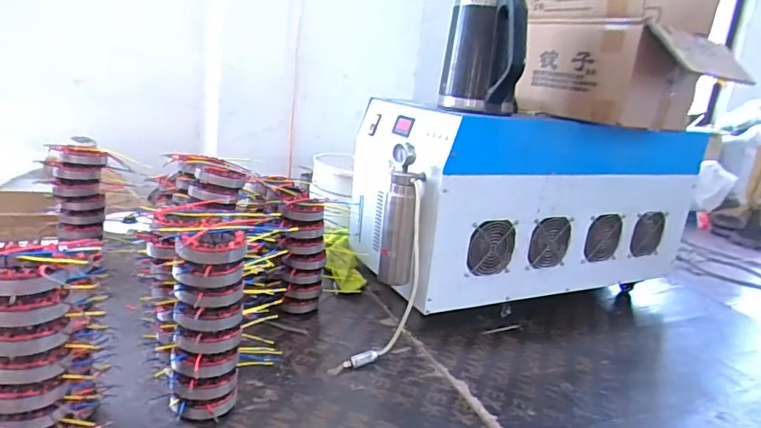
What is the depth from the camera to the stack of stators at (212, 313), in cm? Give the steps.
Edges: (210, 230), (200, 421)
Physical size across the line of sight ≈ 25.6 cm
Size in pixels = √((210 − 200)² + (421 − 230)²) = 191 px
Focal length ≈ 510 px
Depth = focal length × physical size ÷ size in pixels = 510 × 25.6 ÷ 191 = 68.4 cm
